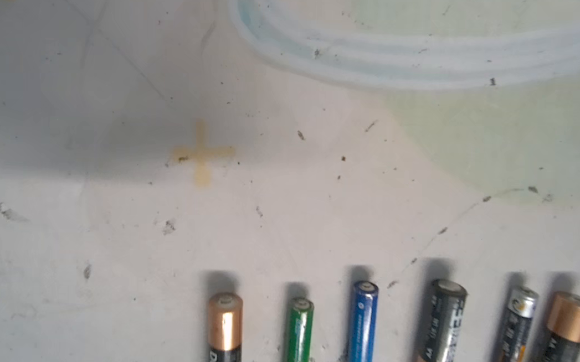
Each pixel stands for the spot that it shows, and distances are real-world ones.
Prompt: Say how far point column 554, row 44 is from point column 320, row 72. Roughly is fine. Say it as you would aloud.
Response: Ten centimetres

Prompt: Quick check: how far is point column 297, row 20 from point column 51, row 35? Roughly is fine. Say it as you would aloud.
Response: Nine centimetres

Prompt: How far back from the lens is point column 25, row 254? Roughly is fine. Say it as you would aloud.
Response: Fourteen centimetres

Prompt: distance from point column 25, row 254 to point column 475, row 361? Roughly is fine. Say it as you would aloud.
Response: Twenty centimetres

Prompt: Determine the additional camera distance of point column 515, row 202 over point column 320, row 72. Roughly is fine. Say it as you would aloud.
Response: Three centimetres

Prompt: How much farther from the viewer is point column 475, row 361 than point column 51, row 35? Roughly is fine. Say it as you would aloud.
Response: Seven centimetres

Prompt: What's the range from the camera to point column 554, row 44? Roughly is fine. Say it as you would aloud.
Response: Fifteen centimetres

